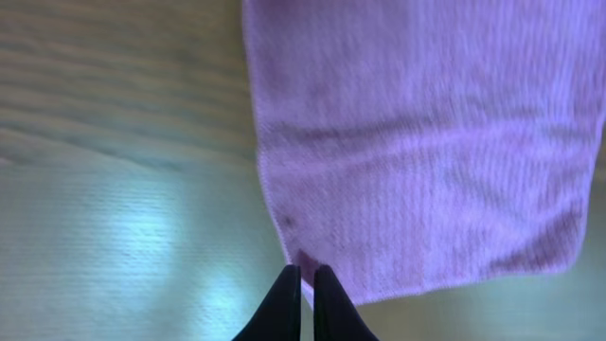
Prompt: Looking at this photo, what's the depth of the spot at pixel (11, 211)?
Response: I'd estimate 0.185m.

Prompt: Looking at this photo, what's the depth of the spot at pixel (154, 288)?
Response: I'd estimate 0.219m.

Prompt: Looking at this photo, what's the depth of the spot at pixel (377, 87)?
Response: I'd estimate 0.220m.

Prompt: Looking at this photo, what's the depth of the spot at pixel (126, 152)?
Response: I'd estimate 0.192m.

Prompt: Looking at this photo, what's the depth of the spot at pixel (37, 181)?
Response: I'd estimate 0.184m.

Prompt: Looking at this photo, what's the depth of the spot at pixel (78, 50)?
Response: I'd estimate 0.172m.

